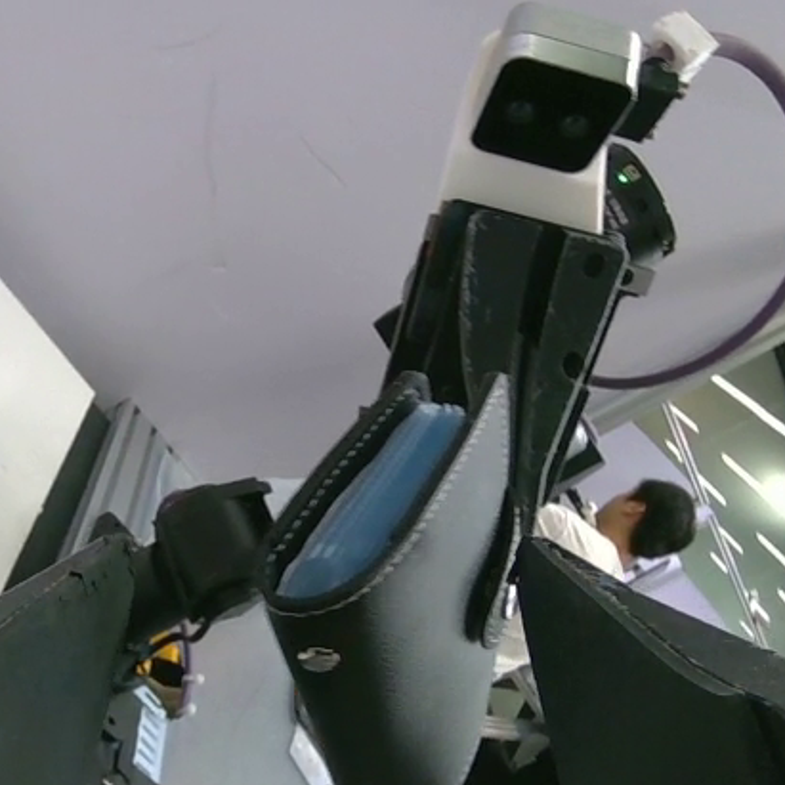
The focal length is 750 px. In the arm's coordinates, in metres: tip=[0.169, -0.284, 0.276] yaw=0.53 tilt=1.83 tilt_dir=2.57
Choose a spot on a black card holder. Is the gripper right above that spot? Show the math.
Black card holder: pixel (390, 652)
Spot straight below the gripper: (320, 549)
Gap right in the image ≈ 0.025 m
Gap up in the image ≈ -0.007 m
Image right, in the arm's axes = (cos(yaw), sin(yaw)) = (cos(0.53), sin(0.53)) = (0.863, 0.506)
Image up, in the arm's axes = (-sin(yaw), cos(yaw)) = (-0.506, 0.863)
Move = gap right × image right + gap up × image up = 0.025 × (0.863, 0.506) + (-0.007) × (-0.506, 0.863) = (0.025, 0.007) m
New position = tip + move = (0.169, -0.284) + (0.025, 0.007) = (0.194, -0.277) m
Distance to move = √(0.025² + 0.007²) = 0.026 m
Lined up (within 0.02 m)? 0.026 ≥ 0.02, so no
